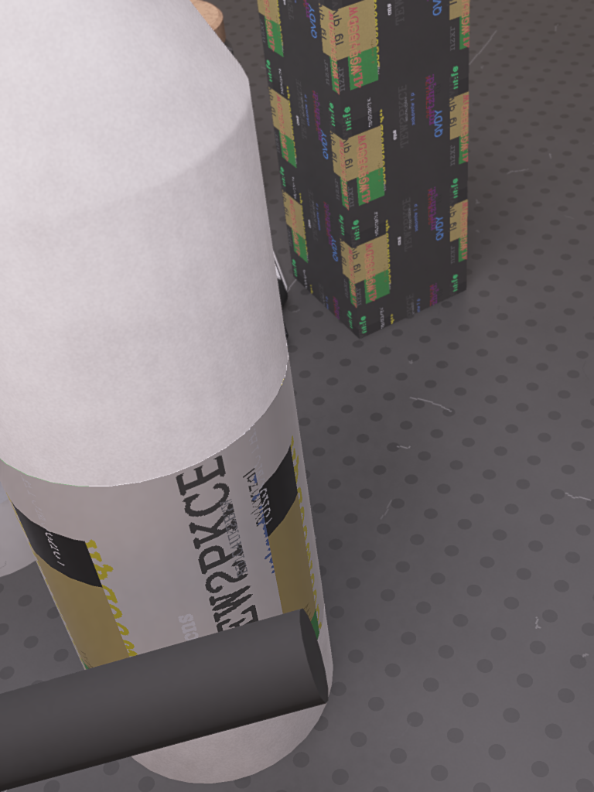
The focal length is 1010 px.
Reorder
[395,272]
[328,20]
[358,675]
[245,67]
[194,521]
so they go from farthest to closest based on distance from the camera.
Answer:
[245,67]
[395,272]
[328,20]
[358,675]
[194,521]

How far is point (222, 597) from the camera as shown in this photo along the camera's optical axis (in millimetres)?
289

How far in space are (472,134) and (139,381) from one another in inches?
19.34

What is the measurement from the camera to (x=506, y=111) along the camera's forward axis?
683 millimetres

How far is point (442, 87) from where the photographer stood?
457 mm

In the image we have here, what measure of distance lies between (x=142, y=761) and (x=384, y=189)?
27.1 centimetres

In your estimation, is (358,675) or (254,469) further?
(358,675)

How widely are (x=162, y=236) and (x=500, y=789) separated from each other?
0.233m

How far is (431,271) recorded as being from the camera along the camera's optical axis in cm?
52.1

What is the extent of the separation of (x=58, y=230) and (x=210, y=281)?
3.8cm

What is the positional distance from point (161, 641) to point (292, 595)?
0.044 metres

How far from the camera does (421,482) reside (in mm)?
447

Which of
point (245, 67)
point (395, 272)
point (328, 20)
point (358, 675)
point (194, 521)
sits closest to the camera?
point (194, 521)

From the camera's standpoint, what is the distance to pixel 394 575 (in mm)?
412

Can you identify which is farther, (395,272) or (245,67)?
(245,67)

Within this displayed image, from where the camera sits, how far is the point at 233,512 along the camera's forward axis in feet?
0.889

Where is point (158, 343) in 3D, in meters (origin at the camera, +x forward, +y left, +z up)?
(0.225, 0.031, 0.012)

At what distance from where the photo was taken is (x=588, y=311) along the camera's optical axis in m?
0.521

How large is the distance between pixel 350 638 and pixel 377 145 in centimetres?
21.8

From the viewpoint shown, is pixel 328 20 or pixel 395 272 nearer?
pixel 328 20

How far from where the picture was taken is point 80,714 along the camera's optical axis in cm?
22.8

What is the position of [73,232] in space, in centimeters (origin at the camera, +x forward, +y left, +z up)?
(20.1, 4.4, 3.2)

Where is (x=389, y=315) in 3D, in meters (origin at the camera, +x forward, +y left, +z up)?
(0.524, -0.048, 0.042)
